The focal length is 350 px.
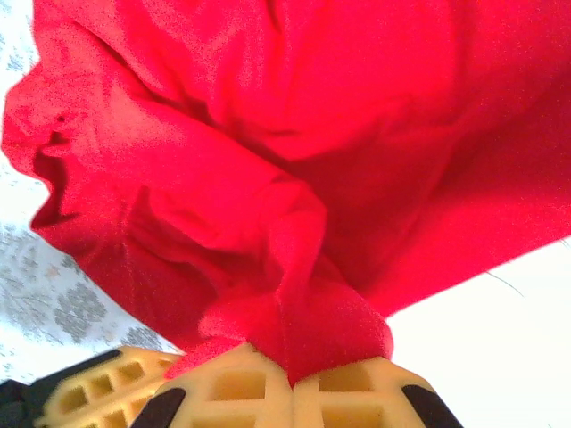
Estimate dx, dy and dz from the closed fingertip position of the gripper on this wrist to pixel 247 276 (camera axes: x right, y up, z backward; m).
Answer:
(-0.030, -0.008, -0.150)

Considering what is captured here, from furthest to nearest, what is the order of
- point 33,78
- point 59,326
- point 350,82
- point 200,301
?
point 59,326 > point 33,78 > point 200,301 > point 350,82

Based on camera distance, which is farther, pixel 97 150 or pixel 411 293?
pixel 97 150

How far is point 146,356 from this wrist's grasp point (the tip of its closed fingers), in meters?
0.110

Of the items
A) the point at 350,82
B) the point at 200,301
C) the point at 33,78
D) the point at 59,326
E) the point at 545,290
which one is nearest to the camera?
the point at 545,290

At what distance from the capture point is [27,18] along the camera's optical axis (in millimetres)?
364

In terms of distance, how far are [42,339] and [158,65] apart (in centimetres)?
30.4

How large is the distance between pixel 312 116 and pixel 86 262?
0.238 metres

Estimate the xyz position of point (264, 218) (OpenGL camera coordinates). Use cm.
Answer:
(-1.5, -0.3, -22.9)

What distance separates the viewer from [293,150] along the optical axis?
0.752ft

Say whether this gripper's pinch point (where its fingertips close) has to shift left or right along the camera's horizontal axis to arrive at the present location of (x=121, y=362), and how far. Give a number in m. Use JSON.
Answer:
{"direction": "left", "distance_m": 0.081}

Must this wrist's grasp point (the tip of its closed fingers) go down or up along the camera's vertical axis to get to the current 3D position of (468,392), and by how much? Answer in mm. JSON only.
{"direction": "down", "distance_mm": 65}

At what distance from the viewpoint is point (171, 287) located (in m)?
0.268

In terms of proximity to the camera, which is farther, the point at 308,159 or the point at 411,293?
the point at 308,159

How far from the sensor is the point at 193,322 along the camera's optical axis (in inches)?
10.24

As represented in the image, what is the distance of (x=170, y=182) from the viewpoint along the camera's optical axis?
253mm

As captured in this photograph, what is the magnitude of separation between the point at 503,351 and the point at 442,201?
3.43 inches

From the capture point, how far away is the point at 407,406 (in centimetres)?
5.7

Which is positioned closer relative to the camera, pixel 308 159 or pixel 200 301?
pixel 308 159

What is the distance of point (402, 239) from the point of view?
206 millimetres

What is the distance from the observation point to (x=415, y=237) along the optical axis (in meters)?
0.204

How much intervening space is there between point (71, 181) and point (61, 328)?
14.8 centimetres

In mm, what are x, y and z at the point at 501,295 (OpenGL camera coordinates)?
(116, -44, -187)

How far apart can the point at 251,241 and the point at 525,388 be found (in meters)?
0.177

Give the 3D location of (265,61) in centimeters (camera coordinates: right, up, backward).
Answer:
(-1.5, 10.1, -22.9)

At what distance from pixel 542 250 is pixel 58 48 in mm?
366

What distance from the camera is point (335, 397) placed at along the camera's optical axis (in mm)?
60
